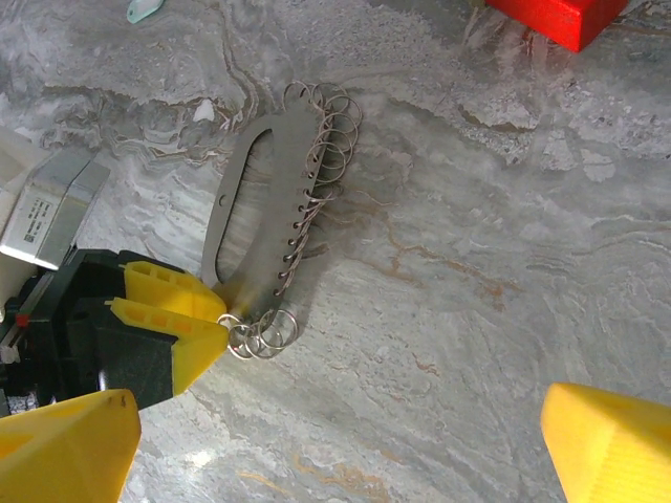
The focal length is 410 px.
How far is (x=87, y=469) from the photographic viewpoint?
0.077m

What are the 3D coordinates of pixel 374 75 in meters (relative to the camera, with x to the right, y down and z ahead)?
(0.022, -0.104, 0.240)

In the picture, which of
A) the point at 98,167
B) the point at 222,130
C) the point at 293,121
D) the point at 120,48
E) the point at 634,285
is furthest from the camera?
the point at 120,48

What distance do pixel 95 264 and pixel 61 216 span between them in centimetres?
6.5

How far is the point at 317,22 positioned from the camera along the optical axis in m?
0.268

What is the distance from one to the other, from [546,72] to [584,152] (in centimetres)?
4.5

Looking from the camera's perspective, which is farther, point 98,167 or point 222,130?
point 222,130

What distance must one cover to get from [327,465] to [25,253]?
6.69 inches

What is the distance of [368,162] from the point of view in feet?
0.759

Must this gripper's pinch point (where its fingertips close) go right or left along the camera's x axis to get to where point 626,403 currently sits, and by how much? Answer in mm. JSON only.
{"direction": "right", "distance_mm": 55}

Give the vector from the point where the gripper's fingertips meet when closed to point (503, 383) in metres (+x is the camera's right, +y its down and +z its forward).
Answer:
(0.073, 0.023, 0.087)

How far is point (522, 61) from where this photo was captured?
201mm

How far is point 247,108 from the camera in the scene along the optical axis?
0.283 m

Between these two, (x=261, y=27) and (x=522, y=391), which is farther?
(x=261, y=27)

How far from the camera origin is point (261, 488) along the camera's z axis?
0.742 ft

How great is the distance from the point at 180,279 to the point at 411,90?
0.569 ft

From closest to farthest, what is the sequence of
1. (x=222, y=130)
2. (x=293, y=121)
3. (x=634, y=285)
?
(x=634, y=285) < (x=293, y=121) < (x=222, y=130)

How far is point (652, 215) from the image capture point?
16.6 centimetres

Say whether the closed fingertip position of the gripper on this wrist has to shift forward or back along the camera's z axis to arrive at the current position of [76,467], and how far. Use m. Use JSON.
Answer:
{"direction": "back", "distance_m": 0.020}

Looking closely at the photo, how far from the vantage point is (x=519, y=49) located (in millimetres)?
203

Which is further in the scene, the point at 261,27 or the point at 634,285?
the point at 261,27

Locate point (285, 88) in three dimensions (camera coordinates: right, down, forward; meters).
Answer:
(-0.034, -0.108, 0.270)

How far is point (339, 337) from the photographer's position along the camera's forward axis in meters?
0.221

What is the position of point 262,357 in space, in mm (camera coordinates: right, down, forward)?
(-44, 62, 241)

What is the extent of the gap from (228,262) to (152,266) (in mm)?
45

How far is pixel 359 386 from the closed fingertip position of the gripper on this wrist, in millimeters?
123

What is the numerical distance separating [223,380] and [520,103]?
0.743 ft
